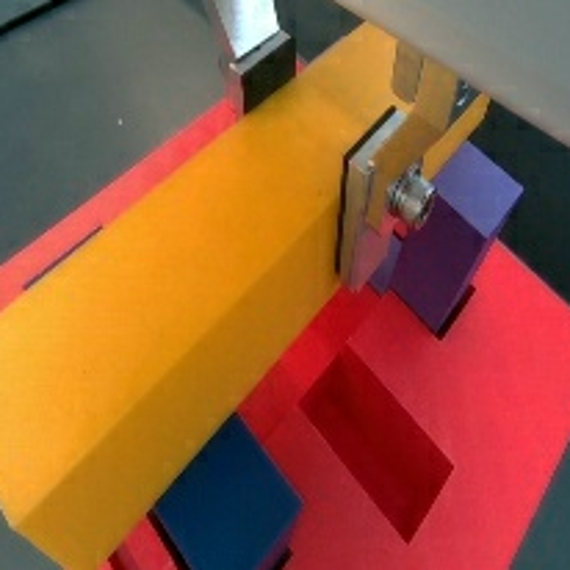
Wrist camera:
Estimate the distance between the camera and the spot at (408, 538).
18 cm.

the spot at (510, 314) further from lens than the spot at (139, 242)
Answer yes or no.
Yes.

How far away does the spot at (156, 350) sit from the point where this was shot?
9 cm.

How distant is the spot at (510, 314) from the spot at (408, 538)?
10 cm.

